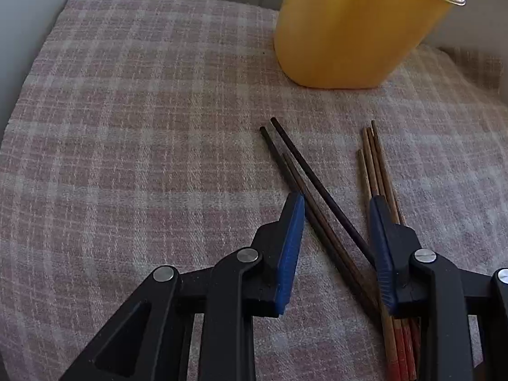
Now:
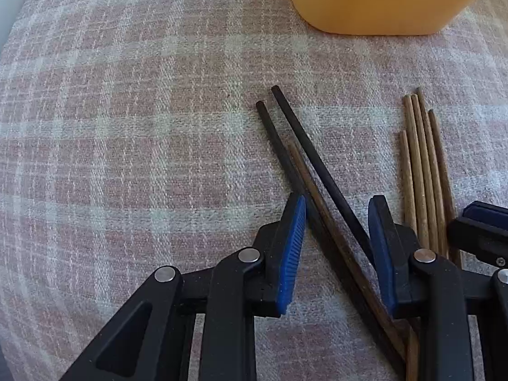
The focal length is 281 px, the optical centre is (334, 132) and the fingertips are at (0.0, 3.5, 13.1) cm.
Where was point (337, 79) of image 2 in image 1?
[311, 116]
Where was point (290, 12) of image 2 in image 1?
[278, 71]
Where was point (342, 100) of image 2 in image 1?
[315, 129]
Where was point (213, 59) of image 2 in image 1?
[229, 98]
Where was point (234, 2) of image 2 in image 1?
[240, 61]
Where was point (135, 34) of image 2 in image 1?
[169, 75]
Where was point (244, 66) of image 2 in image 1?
[251, 105]
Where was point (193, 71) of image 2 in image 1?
[216, 105]
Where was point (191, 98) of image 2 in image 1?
[216, 122]
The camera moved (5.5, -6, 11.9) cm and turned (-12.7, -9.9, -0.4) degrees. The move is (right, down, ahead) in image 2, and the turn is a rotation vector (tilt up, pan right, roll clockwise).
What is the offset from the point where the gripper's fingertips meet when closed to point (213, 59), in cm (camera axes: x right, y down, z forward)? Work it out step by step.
In image 1: (229, 98)
Lens distortion: too large to triangulate
Depth by eye ≈ 13.3 cm
Right of the camera ≈ -6.3 cm
Down from the camera ≈ -3.8 cm
Offset = (right, down, depth) - fingertips = (-6.3, -3.8, 13.3) - (0.0, 3.5, 13.1) = (-6.3, -7.3, 0.2) cm
Between the fingers? no
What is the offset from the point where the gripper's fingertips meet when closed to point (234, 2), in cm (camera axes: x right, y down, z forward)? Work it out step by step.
In image 1: (240, 61)
Lens distortion: too large to triangulate
Depth by eye ≈ 15.1 cm
Right of the camera ≈ -6.1 cm
Down from the camera ≈ -8.0 cm
Offset = (right, down, depth) - fingertips = (-6.1, -8.0, 15.1) - (0.0, 3.5, 13.1) = (-6.1, -11.5, 2.0) cm
Between the fingers? no
